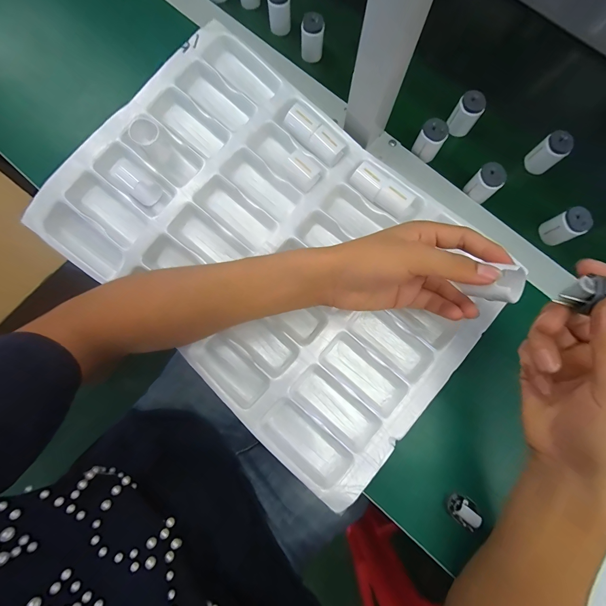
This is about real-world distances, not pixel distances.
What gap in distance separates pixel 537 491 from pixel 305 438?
19.4 cm

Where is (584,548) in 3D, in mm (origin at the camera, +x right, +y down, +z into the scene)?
(195, 170, 207)

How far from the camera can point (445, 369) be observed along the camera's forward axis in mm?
306

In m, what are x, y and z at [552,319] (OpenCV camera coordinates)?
(0.166, 0.011, 0.199)

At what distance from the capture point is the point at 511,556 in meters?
0.239

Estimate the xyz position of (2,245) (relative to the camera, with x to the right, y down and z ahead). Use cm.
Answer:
(-45.4, -8.6, 45.2)

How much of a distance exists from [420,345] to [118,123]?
0.411 m

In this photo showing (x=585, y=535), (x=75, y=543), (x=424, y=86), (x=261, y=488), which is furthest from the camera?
(x=424, y=86)

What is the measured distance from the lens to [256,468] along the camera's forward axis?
41.6 cm

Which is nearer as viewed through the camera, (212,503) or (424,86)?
(212,503)

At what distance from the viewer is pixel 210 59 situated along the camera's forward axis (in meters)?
0.345

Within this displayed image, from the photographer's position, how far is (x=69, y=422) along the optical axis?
80.8 cm

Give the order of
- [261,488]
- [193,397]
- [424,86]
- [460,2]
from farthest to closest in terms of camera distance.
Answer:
1. [424,86]
2. [460,2]
3. [193,397]
4. [261,488]

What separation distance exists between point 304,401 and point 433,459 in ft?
0.607

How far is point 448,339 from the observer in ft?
1.028

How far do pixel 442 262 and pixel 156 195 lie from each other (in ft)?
1.007

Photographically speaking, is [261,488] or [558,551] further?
[261,488]

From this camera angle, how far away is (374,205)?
34.1 cm

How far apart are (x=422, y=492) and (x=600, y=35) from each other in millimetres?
1022

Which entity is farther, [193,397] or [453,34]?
[453,34]

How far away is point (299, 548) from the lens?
40.7cm

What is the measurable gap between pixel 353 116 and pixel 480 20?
725 millimetres

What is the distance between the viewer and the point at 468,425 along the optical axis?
13.88 inches
